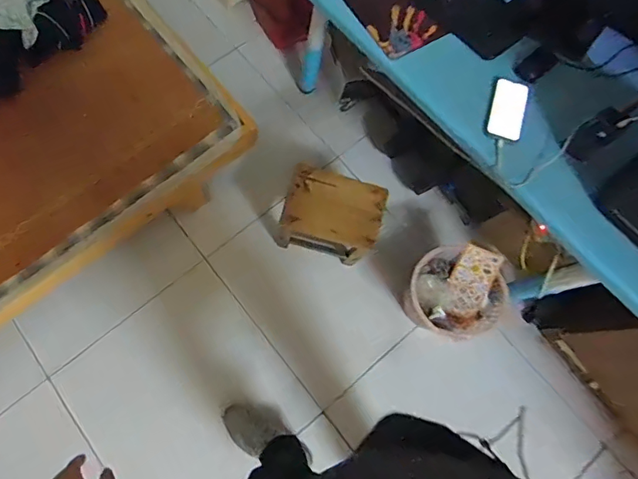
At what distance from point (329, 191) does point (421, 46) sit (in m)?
0.449

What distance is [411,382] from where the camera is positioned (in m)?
1.639

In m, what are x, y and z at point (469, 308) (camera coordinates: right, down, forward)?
(0.420, 0.193, 1.429)

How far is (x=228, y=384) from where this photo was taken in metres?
1.485

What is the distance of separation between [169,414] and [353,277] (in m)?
0.744

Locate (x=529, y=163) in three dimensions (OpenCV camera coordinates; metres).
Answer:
(0.465, -0.179, 1.109)

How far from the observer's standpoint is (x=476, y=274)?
1.420 metres

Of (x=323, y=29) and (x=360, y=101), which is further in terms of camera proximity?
(x=360, y=101)

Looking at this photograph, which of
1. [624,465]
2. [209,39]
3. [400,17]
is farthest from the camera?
[209,39]

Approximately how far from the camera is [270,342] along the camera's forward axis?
1.512 m

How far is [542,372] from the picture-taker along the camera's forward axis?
5.260 ft

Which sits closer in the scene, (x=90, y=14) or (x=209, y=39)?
(x=90, y=14)

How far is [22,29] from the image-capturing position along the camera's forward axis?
1192mm

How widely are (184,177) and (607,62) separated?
1213 millimetres

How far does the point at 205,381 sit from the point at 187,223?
520 millimetres

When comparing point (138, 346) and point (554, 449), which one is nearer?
point (138, 346)

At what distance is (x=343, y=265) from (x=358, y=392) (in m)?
0.395

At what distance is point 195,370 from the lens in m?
1.492

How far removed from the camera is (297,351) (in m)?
1.561

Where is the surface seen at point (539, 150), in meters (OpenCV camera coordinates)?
(0.487, -0.206, 1.105)

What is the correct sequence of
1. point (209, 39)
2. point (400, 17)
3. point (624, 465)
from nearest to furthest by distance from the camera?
1. point (400, 17)
2. point (624, 465)
3. point (209, 39)

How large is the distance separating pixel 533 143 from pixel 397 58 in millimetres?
372

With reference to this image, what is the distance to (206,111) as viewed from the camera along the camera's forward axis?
129.6 cm
